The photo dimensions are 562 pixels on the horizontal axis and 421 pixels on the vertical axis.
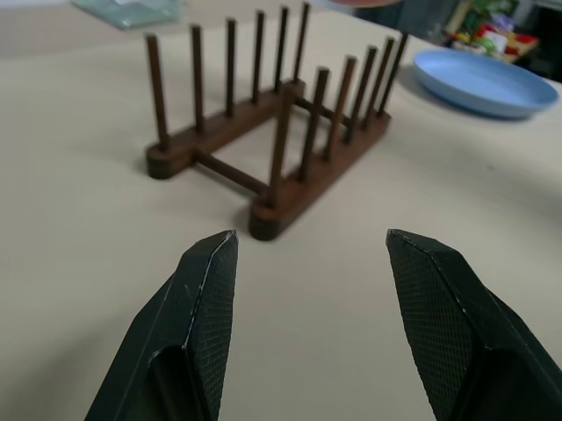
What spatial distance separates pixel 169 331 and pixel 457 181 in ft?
1.022

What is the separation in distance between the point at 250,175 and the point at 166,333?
0.200m

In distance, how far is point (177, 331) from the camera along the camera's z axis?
0.061 m

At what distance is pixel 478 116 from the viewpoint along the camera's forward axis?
17.09 inches

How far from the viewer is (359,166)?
0.314m

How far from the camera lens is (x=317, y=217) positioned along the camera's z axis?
252 mm

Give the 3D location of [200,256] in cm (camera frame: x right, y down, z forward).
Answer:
(-1.8, 1.0, 7.8)

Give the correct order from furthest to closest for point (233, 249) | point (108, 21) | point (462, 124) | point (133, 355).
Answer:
point (108, 21) → point (462, 124) → point (233, 249) → point (133, 355)

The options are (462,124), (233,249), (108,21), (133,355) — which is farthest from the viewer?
(108,21)

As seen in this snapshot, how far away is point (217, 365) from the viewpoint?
74 mm

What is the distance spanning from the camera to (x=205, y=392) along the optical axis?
6.6 centimetres

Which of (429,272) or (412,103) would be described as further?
(412,103)

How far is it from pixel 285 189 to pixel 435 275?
173 millimetres

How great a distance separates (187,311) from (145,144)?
25.6 centimetres

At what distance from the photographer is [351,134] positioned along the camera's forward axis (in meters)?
0.295

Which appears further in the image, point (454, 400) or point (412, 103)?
point (412, 103)

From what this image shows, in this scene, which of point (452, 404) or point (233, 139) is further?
point (233, 139)

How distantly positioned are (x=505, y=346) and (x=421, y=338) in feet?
0.076

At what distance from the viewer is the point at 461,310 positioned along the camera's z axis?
0.212ft

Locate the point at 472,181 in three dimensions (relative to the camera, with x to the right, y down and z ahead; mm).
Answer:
(176, -28, 316)

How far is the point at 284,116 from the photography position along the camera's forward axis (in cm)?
19.7

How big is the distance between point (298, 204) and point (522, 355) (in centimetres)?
18.4

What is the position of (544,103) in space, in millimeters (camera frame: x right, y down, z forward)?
(355, -147, 460)
